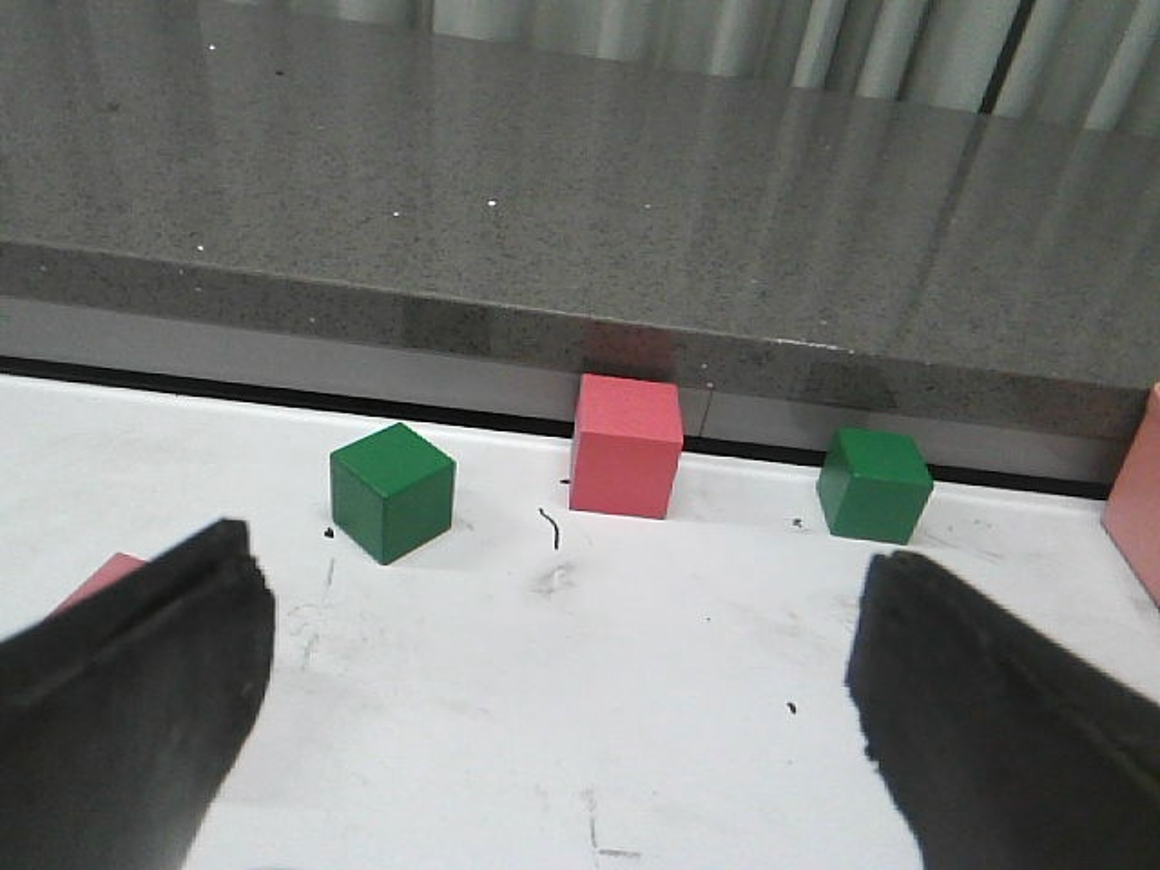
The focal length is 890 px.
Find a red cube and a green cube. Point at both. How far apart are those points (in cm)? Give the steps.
Red cube: pixel (629, 434), depth ≈ 50.3 cm
Green cube: pixel (392, 481), depth ≈ 46.3 cm
Gap in the image plane ≈ 12.8 cm
Depth gap = 50.3 - 46.3 = 4.0 cm
Distance = √(gap in the image plane² + depth gap²) = √(12.8² + 4.0²) = 13.4 cm
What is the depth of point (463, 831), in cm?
36.5
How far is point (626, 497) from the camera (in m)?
0.53
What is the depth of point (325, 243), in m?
0.57
